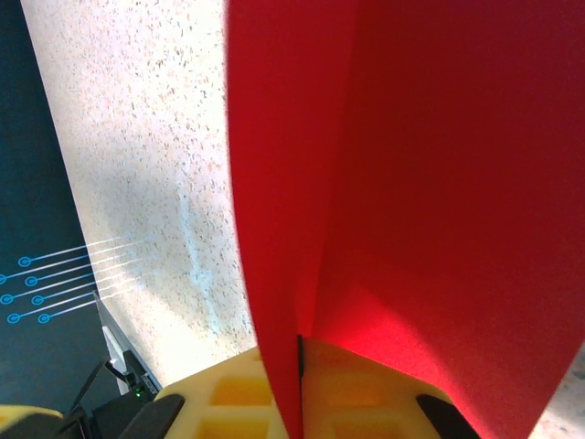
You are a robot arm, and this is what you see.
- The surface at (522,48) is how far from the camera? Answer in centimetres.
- 6.6 centimetres.
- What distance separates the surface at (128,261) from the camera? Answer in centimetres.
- 37.4 centimetres.
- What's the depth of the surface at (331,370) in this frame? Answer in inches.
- 2.8 inches.
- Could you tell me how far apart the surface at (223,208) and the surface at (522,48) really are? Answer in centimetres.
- 13.9 centimetres.
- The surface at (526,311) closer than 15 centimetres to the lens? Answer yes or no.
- Yes.
